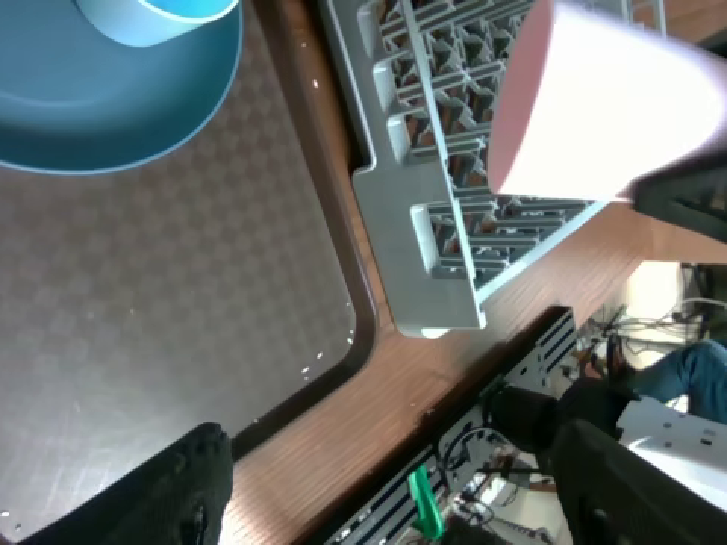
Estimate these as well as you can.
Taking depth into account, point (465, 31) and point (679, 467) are 443 mm apart.
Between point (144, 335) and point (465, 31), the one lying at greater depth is point (465, 31).
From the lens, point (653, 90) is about 160 mm away.
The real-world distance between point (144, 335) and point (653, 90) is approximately 306 mm.
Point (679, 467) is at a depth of 369 mm.
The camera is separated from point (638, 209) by 184 mm.
